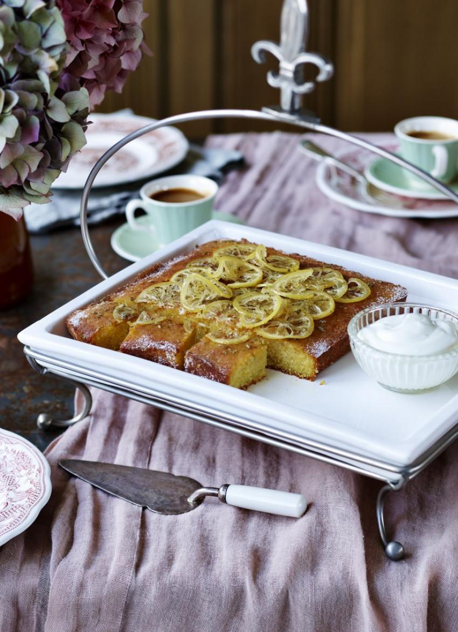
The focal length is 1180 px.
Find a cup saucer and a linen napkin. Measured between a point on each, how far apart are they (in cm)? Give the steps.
Cup saucer: pixel (146, 240), depth: about 131.0 cm
Linen napkin: pixel (123, 193), depth: about 140.2 cm
Difference in the image plane: about 7.1 cm
Depth difference = 140.2 - 131.0 = 9.2 cm
Total distance = sqrt(difference in the image plane^2 + depth difference^2) = sqrt(7.1^2 + 9.2^2) = 11.6 cm
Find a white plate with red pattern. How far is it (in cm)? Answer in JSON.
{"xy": [127, 156], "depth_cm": 150.3}
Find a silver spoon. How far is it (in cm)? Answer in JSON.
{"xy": [353, 173], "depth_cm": 143.4}
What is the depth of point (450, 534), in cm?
95.3
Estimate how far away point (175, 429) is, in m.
1.057
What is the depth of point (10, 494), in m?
0.958
